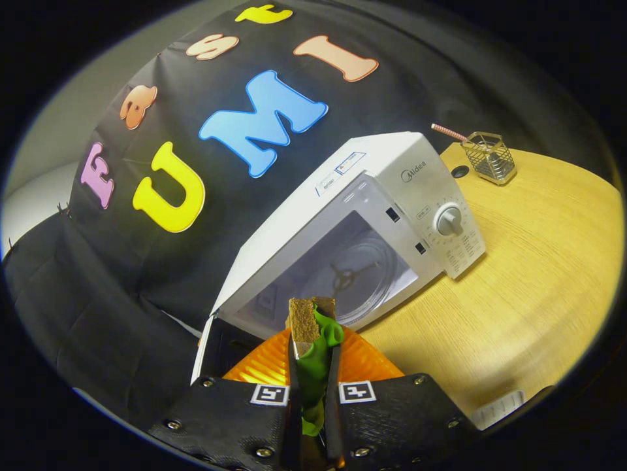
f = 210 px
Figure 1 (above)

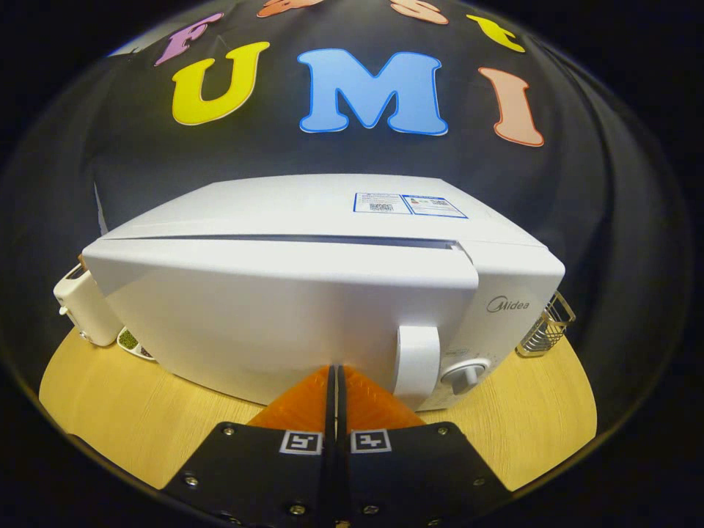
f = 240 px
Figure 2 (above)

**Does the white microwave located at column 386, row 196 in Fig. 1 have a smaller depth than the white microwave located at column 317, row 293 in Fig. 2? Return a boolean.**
false

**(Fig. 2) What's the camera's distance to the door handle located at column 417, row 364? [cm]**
10.6 cm

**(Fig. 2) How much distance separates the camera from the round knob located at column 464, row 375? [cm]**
14.5 cm

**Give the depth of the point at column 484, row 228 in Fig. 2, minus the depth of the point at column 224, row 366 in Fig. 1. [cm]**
-5.4 cm

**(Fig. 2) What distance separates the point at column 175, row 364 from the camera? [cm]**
20.2 cm

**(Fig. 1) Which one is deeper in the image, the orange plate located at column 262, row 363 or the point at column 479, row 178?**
the point at column 479, row 178

